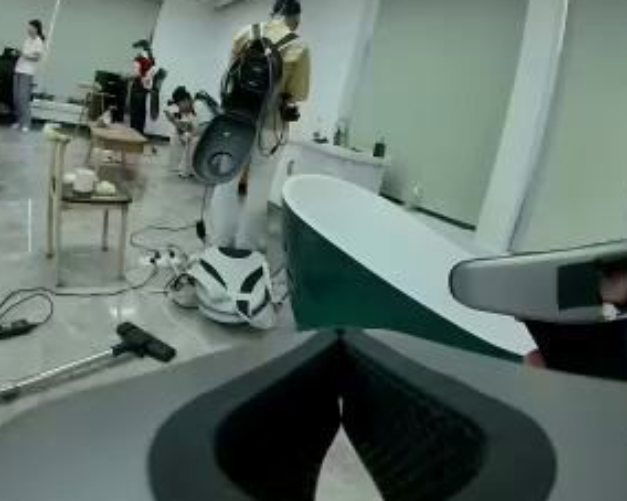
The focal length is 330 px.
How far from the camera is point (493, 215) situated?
2015 millimetres

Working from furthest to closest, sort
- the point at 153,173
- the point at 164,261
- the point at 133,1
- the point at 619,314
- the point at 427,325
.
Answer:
1. the point at 133,1
2. the point at 153,173
3. the point at 164,261
4. the point at 427,325
5. the point at 619,314

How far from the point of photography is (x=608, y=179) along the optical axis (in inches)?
60.94

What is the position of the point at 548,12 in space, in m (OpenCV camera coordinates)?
(1.525, -1.453, 1.474)

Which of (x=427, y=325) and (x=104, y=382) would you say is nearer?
(x=427, y=325)

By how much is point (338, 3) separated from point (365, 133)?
4.919ft

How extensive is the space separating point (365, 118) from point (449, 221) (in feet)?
4.174

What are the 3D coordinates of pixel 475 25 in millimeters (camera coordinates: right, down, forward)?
(1266, -1693, 2006)

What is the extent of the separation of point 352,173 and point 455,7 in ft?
5.452

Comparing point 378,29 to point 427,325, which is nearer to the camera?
point 427,325

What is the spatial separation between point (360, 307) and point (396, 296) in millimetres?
146

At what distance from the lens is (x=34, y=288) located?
1313mm

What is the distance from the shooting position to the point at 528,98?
1704 mm

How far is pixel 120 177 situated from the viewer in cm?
313.7

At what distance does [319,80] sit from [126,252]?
2.490m

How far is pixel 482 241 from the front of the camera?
82.69 inches

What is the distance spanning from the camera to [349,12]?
108.20 inches

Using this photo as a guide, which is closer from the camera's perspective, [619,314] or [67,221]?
[619,314]

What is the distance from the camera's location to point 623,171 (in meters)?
1.468

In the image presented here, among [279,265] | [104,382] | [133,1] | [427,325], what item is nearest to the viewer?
[427,325]

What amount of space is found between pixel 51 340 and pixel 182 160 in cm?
308.5

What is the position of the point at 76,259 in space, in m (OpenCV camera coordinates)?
(-1.263, 0.100, 1.633)

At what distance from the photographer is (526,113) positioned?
1.736 m
